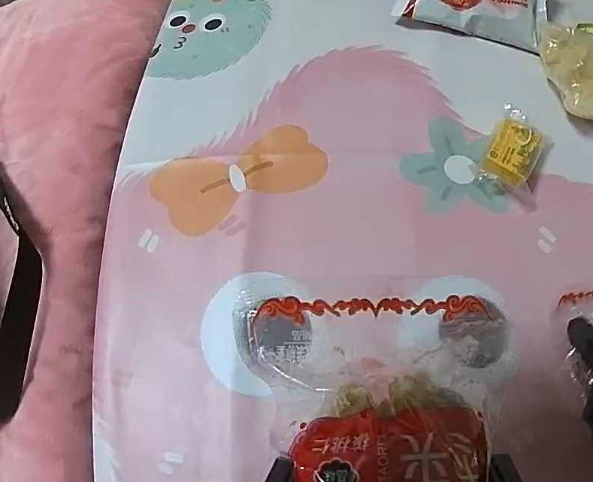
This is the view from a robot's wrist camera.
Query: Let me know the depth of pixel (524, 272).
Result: approx. 25.1 centimetres
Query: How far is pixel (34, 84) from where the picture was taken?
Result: approx. 51.8 centimetres
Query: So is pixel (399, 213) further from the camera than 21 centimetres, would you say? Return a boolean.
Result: true
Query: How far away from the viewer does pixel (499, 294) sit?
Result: approx. 24.8 centimetres
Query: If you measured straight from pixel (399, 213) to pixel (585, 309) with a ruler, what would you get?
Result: approx. 12.9 centimetres
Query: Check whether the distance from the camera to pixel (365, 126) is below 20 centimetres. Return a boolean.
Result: false
